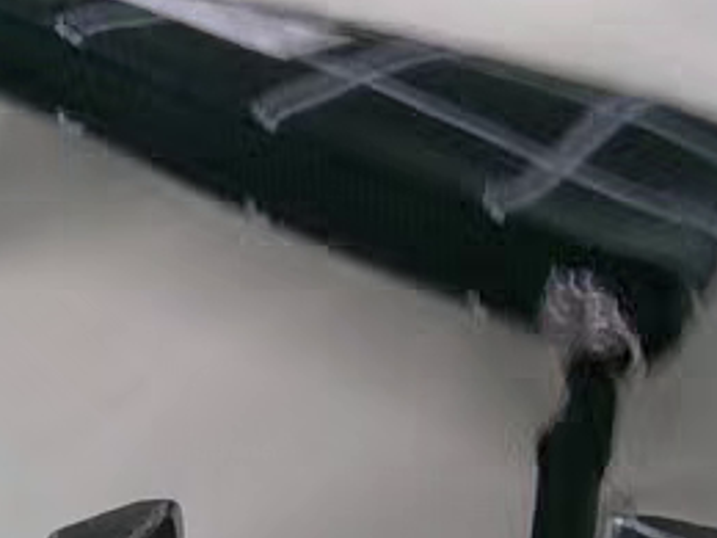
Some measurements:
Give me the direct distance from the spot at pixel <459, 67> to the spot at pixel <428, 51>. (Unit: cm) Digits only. 1.3
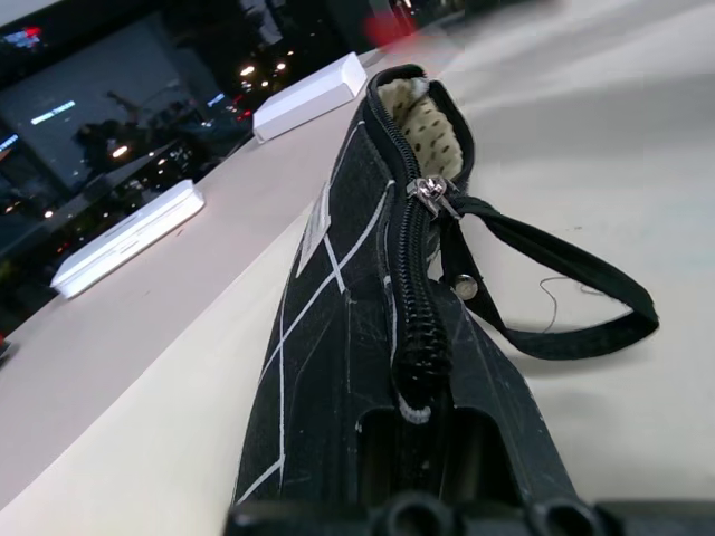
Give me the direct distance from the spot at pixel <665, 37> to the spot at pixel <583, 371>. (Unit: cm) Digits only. 26.6
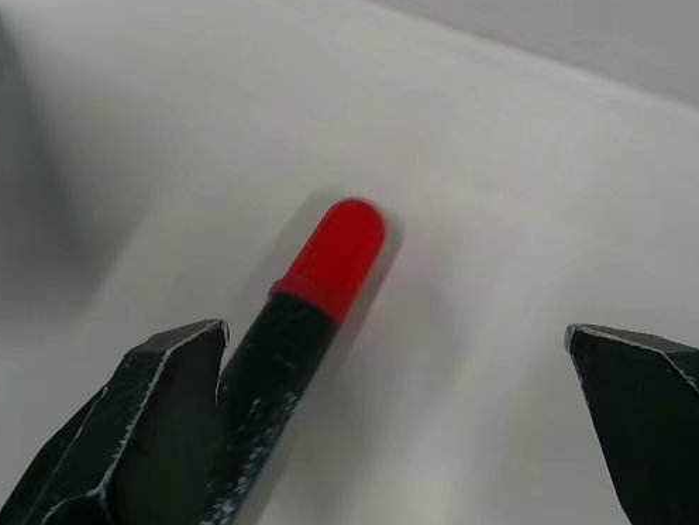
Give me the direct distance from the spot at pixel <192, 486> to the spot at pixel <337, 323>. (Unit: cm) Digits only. 7.2
